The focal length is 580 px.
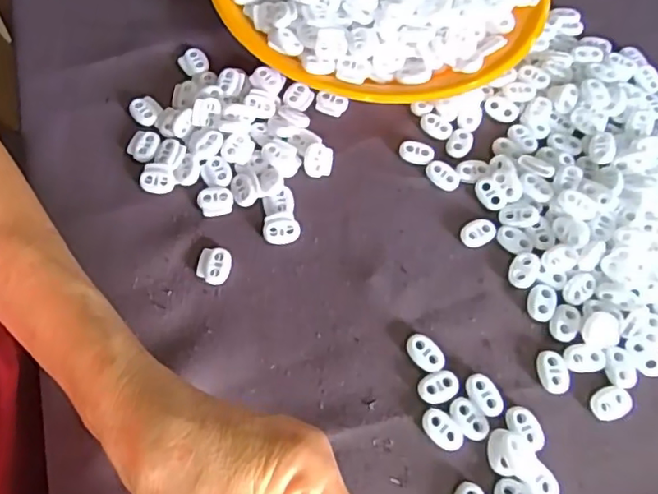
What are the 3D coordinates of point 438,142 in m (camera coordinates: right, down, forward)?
(0.072, -0.072, 0.405)

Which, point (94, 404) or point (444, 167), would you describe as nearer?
point (94, 404)

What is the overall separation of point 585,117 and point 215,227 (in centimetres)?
26.1

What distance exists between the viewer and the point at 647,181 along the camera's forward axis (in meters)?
0.40

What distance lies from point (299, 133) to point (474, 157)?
0.12 meters

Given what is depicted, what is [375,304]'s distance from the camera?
35.9 centimetres

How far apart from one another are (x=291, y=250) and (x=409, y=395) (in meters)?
0.10

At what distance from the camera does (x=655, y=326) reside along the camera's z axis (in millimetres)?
376

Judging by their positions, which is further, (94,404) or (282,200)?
(282,200)

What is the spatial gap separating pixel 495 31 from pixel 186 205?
24.5 cm

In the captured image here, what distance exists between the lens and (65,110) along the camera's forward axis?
37.5 centimetres

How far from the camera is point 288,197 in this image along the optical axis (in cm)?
36.9

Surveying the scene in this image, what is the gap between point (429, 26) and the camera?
1.261ft

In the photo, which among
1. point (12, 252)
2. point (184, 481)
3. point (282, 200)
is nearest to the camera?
point (184, 481)

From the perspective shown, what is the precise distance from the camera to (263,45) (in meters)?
0.37

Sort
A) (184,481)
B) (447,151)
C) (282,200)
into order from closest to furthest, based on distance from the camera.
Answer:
(184,481), (282,200), (447,151)

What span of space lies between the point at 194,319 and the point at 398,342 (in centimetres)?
11.8

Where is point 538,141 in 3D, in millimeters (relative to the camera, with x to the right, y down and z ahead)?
(140, -73, 414)

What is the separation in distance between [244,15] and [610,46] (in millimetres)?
273

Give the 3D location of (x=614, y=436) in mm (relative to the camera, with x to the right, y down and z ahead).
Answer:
(150, 99, 354)

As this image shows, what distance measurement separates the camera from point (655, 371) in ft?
1.21

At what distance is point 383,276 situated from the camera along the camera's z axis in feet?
1.20
